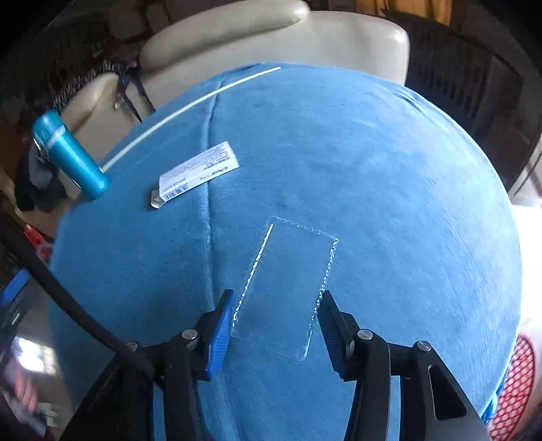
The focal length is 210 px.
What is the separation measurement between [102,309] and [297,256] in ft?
0.793

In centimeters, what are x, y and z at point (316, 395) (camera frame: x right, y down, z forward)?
(3.0, 11.1, 11.6)

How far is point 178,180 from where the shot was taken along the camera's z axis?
226 mm

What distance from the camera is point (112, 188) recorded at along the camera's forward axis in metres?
0.298

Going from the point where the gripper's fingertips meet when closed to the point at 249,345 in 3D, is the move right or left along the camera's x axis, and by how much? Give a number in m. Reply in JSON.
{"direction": "left", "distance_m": 0.020}

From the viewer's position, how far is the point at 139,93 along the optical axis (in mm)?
451

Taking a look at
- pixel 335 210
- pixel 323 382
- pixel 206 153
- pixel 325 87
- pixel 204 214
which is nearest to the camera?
pixel 323 382

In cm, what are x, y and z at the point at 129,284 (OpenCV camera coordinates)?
(-16.4, 5.0, 18.9)

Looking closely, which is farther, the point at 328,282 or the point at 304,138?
the point at 304,138

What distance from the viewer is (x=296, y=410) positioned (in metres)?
0.112

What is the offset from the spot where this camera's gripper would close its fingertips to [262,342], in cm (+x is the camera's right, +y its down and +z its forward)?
(-1.0, 3.7, 0.7)

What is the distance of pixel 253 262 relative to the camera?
0.167m

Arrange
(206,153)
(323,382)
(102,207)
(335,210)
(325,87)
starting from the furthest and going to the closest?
(325,87) > (102,207) > (206,153) > (335,210) > (323,382)

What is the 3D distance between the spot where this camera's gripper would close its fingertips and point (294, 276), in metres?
0.030

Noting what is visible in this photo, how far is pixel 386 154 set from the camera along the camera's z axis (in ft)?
0.688

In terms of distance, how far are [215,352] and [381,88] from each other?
49.4cm

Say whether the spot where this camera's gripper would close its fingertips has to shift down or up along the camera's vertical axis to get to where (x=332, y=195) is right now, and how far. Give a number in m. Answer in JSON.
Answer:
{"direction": "up", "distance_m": 0.078}

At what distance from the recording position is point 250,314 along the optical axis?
0.472 ft

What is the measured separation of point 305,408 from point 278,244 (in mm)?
132

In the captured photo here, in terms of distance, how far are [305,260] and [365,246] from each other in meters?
0.054

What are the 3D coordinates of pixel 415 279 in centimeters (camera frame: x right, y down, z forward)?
(11.6, 3.3, 14.1)

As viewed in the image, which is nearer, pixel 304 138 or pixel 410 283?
pixel 410 283

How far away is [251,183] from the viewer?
0.728ft

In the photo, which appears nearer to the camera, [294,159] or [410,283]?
[410,283]

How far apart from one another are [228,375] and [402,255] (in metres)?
0.172

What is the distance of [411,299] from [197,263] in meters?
0.189

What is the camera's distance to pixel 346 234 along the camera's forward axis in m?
0.172
